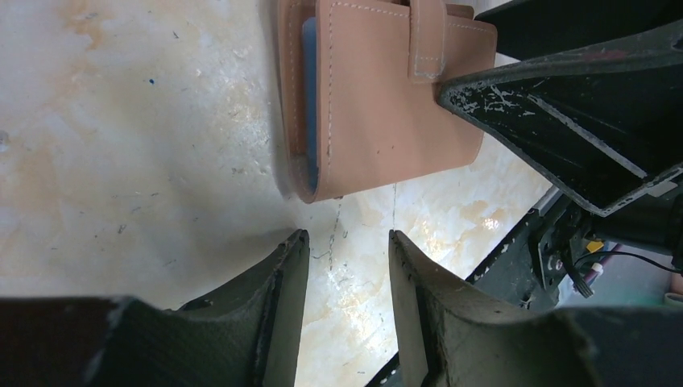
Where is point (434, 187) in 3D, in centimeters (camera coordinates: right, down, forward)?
(5.0, -0.4, 19.9)

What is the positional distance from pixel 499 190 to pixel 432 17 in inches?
5.62

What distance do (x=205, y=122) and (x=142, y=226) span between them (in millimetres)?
41

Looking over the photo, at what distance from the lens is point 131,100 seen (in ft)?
0.35

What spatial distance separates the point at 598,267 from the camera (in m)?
0.37

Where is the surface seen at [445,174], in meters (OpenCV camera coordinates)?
(0.057, -0.011, 0.203)

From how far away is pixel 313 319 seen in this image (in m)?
0.17

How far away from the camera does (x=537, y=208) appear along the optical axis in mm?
279

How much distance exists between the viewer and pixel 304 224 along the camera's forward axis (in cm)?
15.3

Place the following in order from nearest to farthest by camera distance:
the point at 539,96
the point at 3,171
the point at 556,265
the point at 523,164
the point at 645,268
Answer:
the point at 3,171, the point at 539,96, the point at 523,164, the point at 556,265, the point at 645,268

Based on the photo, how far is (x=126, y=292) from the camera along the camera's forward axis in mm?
116

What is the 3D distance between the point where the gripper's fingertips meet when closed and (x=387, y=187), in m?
0.04

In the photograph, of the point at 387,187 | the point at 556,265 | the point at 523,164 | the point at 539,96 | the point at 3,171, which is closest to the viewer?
the point at 3,171

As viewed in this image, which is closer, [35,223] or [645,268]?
[35,223]

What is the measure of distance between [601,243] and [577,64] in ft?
1.01

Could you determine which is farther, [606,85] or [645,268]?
[645,268]

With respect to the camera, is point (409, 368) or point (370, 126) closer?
point (409, 368)

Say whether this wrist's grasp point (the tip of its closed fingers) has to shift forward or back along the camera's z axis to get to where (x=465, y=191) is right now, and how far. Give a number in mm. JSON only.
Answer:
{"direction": "forward", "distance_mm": 68}

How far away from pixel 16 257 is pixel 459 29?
17.7 cm

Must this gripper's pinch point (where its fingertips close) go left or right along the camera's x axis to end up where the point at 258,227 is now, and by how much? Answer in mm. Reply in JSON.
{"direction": "left", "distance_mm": 36}

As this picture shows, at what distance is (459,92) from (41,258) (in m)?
0.15

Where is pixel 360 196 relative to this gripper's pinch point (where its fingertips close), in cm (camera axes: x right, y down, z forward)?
(0.6, -1.8, 1.9)

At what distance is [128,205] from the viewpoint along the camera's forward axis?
11.2cm

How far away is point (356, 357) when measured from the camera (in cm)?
18.9

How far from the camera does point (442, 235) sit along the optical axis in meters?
0.21

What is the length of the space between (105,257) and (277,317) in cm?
6.7

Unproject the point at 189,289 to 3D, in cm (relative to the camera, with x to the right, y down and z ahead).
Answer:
(-5.9, 3.5, 12.9)
